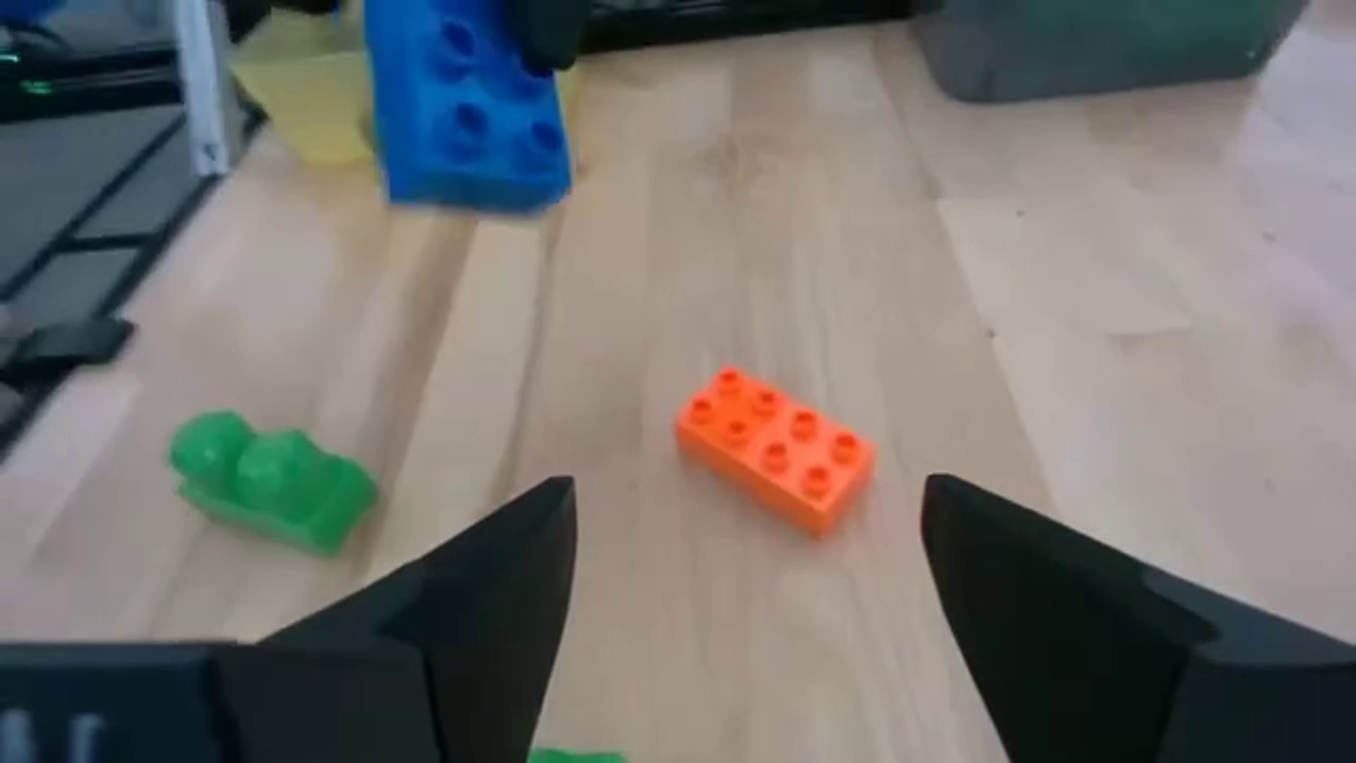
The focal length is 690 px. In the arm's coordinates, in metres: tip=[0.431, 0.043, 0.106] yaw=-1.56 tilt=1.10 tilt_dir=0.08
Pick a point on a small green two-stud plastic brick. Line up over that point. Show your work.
Small green two-stud plastic brick: pixel (265, 484)
Spot straight below the gripper: (767, 720)
Error right in the picture ≈ -0.155 m
Error up in the picture ≈ 0.066 m
Picture right, in the arm's axes = (cos(yaw), sin(yaw)) = (cos(-1.56), sin(-1.56)) = (0.011, -1.000)
Picture up, in the arm's axes = (-sin(yaw), cos(yaw)) = (1.000, 0.011)
Move = error right × picture right + error up × picture up = -0.155 × (0.011, -1.000) + 0.066 × (1.000, 0.011) = (0.064, 0.156) m
Goal = tip + move = (0.431, 0.043) + (0.064, 0.156) = (0.495, 0.199) m
Distance to move = √(0.064² + 0.156²) = 0.169 m
Lined up before the move (within 0.02 m)? 0.169 ≥ 0.02, so no
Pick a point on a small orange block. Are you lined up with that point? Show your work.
Small orange block: pixel (793, 456)
Spot straight below the gripper: (767, 720)
Error right in the picture ≈ 0.015 m
Error up in the picture ≈ 0.074 m
Picture right, in the arm's axes = (cos(yaw), sin(yaw)) = (cos(-1.56), sin(-1.56)) = (0.011, -1.000)
Picture up, in the arm's axes = (-sin(yaw), cos(yaw)) = (1.000, 0.011)
Move = error right × picture right + error up × picture up = 0.015 × (0.011, -1.000) + 0.074 × (1.000, 0.011) = (0.074, -0.014) m
Goal = tip + move = (0.431, 0.043) + (0.074, -0.014) = (0.505, 0.029) m
Distance to move = √(0.074² + (-0.014)²) = 0.075 m
Lined up (within 0.02 m)? 0.075 ≥ 0.02, so no
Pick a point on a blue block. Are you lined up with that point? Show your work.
Blue block: pixel (469, 104)
Spot straight below the gripper: (767, 720)
Error right in the picture ≈ -0.045 m
Error up in the picture ≈ 0.063 m
Picture right, in the arm's axes = (cos(yaw), sin(yaw)) = (cos(-1.56), sin(-1.56)) = (0.011, -1.000)
Picture up, in the arm's axes = (-sin(yaw), cos(yaw)) = (1.000, 0.011)
Move = error right × picture right + error up × picture up = -0.045 × (0.011, -1.000) + 0.063 × (1.000, 0.011) = (0.063, 0.046) m
Goal = tip + move = (0.431, 0.043) + (0.063, 0.046) = (0.494, 0.089) m
Distance to move = √(0.063² + 0.046²) = 0.078 m
Lined up (within 0.02 m)? 0.078 ≥ 0.02, so no
